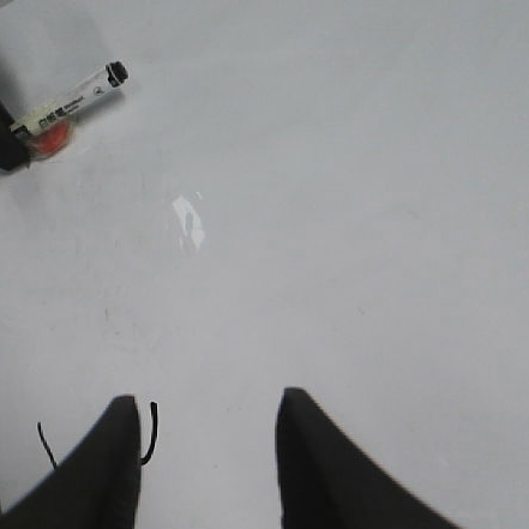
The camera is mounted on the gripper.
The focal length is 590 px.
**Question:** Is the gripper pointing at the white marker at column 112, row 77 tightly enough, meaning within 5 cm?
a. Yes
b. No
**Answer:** b

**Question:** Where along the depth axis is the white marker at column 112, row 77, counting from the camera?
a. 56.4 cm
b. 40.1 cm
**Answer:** b

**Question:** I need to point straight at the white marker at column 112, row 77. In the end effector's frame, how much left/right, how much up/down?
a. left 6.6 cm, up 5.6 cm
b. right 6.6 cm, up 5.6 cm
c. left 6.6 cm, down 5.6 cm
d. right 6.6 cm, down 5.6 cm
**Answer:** a

